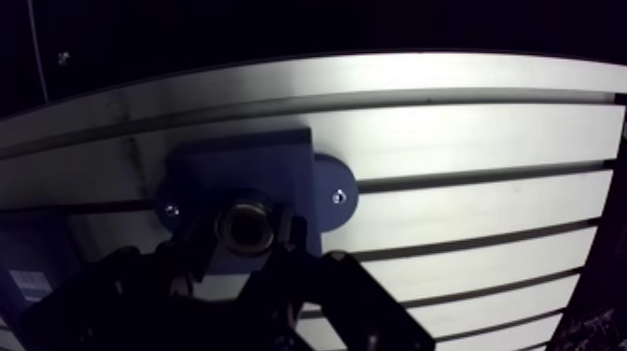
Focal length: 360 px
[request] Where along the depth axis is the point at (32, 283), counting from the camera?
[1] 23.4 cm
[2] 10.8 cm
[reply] 1
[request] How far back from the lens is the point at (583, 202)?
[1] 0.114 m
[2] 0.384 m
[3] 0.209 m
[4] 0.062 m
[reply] 3
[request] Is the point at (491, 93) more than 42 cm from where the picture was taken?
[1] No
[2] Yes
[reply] 1
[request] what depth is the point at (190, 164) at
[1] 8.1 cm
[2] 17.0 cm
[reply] 2
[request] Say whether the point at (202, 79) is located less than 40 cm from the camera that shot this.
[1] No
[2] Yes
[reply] 2
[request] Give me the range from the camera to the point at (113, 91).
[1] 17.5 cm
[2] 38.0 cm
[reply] 1
